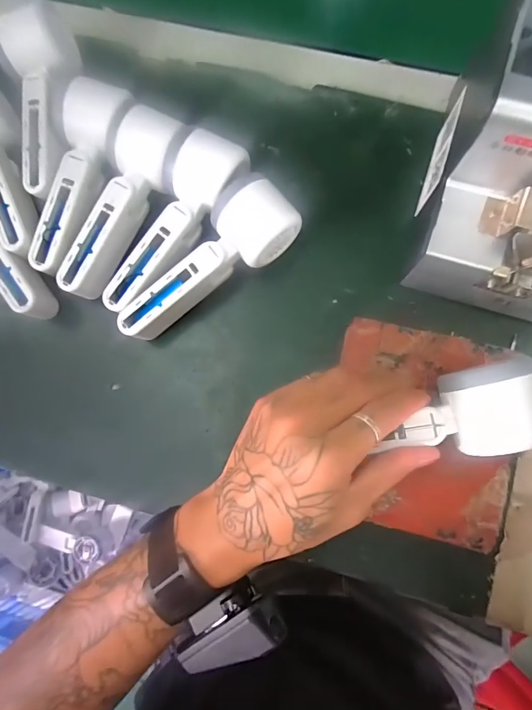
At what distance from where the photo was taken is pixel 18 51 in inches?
13.63

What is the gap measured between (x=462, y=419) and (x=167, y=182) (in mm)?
290

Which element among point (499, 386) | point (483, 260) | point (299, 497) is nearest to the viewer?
point (299, 497)

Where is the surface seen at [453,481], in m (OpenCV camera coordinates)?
(0.137, 0.092, 0.300)

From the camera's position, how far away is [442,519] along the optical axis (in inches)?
11.56

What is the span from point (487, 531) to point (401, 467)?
9.4 cm

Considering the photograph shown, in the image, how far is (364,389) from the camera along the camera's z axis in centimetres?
25.9

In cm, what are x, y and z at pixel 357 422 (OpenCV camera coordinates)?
(5.1, 3.8, 22.9)

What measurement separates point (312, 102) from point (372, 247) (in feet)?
0.478

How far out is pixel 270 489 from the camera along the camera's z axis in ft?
0.750

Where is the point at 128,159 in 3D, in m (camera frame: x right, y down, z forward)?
(-0.112, -0.159, 0.335)

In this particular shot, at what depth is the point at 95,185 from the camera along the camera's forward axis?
35.3 centimetres

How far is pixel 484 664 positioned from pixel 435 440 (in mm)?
368

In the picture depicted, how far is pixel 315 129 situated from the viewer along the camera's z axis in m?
0.367

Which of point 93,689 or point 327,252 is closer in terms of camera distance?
point 93,689

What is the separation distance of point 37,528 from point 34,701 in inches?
26.27

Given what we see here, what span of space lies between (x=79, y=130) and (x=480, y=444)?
387 mm

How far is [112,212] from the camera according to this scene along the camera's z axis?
1.092 feet

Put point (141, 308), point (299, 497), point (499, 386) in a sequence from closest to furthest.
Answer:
point (299, 497), point (499, 386), point (141, 308)

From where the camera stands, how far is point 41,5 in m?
0.344

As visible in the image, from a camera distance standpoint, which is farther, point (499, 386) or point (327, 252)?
point (327, 252)

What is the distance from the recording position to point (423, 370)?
30.2 cm

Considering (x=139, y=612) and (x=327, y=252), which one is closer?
(x=139, y=612)
